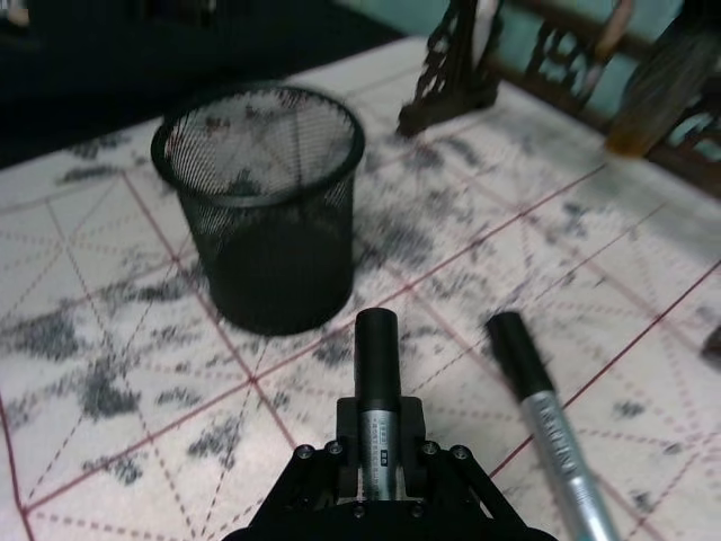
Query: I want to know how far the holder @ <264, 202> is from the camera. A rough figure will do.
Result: 16 cm
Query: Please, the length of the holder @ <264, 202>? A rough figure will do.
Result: 13 cm
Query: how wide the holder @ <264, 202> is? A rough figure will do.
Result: 8 cm
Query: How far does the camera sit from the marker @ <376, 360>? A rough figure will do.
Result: 17 cm
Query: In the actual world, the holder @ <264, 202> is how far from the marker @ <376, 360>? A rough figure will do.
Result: 7 cm
